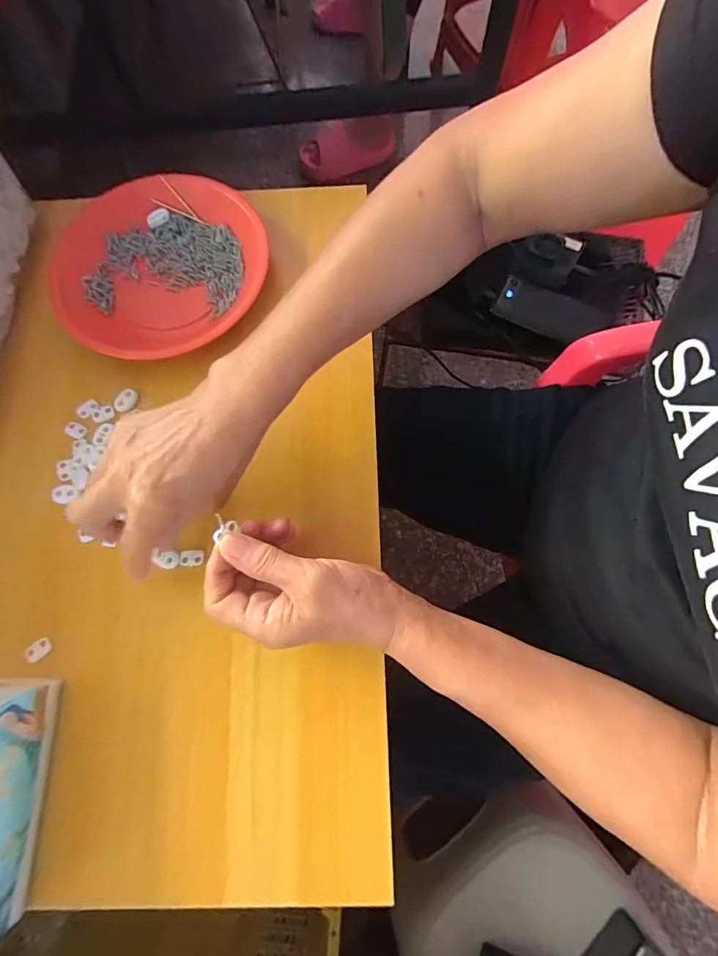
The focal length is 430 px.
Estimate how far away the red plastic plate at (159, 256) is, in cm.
40.6
